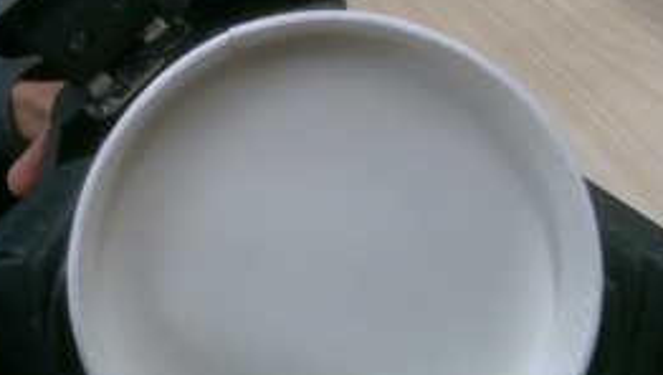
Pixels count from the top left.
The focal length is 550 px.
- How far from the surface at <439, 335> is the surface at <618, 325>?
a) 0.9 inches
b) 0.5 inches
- a) 0.9 inches
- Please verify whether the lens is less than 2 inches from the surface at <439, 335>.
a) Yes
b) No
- b) No
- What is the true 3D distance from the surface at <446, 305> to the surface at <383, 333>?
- 0.4 inches
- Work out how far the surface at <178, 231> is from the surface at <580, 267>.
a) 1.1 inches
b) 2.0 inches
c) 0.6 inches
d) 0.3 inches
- b) 2.0 inches
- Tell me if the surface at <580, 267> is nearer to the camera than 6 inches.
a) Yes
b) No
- a) Yes
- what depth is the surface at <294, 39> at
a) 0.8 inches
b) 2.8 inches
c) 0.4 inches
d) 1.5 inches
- b) 2.8 inches
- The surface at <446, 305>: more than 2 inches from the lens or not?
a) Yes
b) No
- a) Yes
